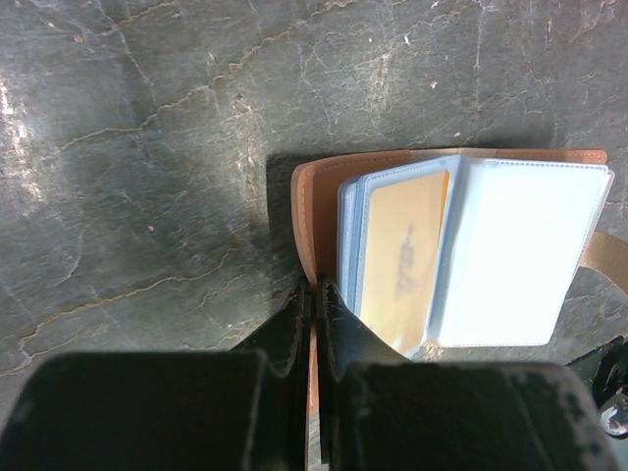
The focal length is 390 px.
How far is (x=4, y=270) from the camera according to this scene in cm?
10.8

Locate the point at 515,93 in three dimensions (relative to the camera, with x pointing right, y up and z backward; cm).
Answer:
(8.8, 6.4, -17.2)

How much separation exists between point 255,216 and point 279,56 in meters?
0.053

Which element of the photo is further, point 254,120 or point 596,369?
point 596,369

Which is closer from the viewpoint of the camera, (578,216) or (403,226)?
(403,226)

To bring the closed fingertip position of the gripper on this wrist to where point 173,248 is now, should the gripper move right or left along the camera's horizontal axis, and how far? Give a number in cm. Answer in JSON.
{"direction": "left", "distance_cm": 4.7}

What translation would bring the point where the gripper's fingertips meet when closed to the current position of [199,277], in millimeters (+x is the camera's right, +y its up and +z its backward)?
(-41, 5, 13)

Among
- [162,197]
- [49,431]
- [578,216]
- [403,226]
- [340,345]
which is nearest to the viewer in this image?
[49,431]

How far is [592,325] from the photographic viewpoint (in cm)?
30.6

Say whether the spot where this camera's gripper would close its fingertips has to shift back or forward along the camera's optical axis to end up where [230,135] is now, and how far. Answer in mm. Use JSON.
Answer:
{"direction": "back", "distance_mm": 27}

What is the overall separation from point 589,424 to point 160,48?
120 millimetres

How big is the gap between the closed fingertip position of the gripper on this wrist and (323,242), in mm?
20

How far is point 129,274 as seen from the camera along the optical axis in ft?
0.408

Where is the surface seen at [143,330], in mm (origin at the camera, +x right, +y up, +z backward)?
(-62, -33, -134)

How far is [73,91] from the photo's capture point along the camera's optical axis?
0.100 m

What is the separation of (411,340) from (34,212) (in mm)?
158

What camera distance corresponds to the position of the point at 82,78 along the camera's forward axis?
0.100m

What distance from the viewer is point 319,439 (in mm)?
62

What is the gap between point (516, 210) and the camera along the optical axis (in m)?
0.169

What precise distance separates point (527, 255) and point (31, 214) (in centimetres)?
19.2

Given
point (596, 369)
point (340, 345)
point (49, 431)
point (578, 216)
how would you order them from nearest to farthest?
1. point (49, 431)
2. point (340, 345)
3. point (578, 216)
4. point (596, 369)

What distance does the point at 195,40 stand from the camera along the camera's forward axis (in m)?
0.108

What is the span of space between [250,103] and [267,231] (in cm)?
4.5

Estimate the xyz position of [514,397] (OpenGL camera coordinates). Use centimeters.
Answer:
(1.6, -1.3, -3.1)

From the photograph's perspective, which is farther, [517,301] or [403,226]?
[517,301]

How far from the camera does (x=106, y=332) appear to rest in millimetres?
128

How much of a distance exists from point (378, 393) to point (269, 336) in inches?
2.35
